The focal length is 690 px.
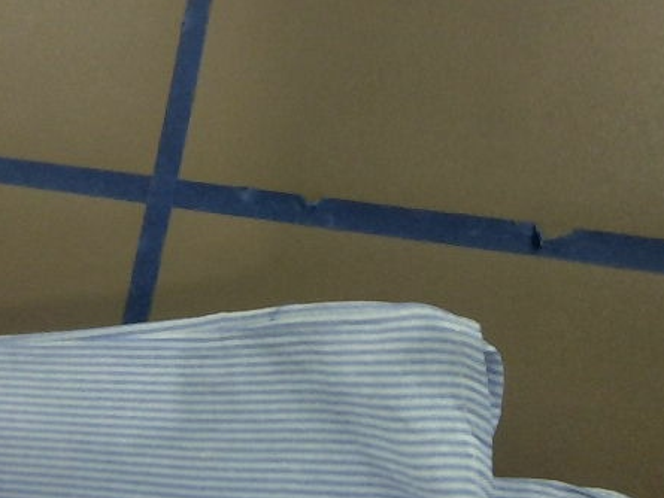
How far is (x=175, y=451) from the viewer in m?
0.203

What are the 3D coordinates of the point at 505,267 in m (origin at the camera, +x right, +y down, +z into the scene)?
(0.052, 0.006, 0.203)

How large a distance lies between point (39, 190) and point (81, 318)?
5.1cm

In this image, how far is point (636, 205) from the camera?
0.639 feet

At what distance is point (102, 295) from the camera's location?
24.1 cm

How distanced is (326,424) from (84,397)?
2.98 inches

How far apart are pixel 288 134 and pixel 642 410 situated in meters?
0.138

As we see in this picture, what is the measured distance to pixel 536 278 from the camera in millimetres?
200

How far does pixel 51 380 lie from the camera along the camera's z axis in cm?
21.5

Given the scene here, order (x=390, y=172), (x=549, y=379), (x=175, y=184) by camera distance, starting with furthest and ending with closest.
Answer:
(x=175, y=184) > (x=390, y=172) > (x=549, y=379)

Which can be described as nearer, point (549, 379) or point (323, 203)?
point (549, 379)

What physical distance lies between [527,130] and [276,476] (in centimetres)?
12.5

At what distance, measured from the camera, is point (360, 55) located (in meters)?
0.228

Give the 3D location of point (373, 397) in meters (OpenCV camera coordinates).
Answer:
(0.011, 0.040, 0.185)

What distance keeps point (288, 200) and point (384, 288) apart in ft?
0.143

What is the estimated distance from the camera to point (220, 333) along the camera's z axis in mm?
201

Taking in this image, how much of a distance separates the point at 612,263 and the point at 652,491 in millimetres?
63

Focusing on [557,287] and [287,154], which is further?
[287,154]

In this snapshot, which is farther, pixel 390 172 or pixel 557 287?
pixel 390 172

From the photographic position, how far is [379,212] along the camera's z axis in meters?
0.217

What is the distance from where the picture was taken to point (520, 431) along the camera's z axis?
7.63 inches

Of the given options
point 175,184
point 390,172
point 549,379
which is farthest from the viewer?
point 175,184

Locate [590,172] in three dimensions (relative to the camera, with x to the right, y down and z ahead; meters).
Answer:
(0.076, -0.023, 0.200)
